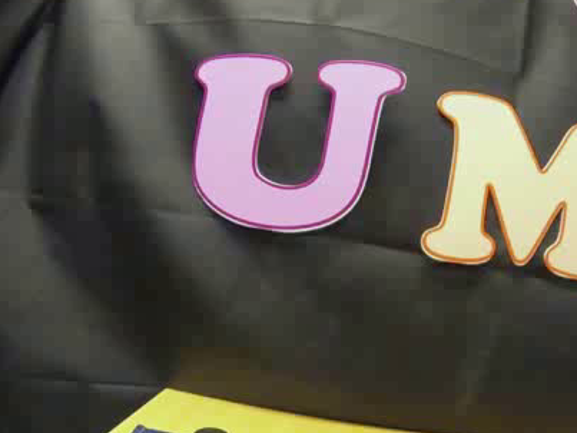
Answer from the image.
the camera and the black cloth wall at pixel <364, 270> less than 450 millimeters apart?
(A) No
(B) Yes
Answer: (A) No
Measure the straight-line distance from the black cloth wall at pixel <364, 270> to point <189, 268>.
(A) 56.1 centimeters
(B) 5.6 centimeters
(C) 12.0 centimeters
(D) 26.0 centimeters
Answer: (D) 26.0 centimeters
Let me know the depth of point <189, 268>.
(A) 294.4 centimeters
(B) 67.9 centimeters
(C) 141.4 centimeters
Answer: (B) 67.9 centimeters
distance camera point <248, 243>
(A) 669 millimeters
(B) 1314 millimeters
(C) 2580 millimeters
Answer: (A) 669 millimeters
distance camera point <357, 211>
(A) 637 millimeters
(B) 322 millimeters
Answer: (A) 637 millimeters
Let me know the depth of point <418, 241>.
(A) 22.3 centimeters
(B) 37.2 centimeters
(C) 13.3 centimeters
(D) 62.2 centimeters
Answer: (D) 62.2 centimeters
